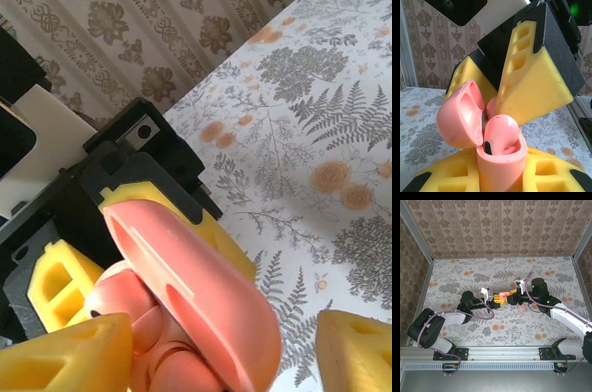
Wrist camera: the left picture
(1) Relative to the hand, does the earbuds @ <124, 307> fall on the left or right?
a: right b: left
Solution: b: left
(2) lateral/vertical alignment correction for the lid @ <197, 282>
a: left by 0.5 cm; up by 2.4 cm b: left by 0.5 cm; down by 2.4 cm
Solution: a: left by 0.5 cm; up by 2.4 cm
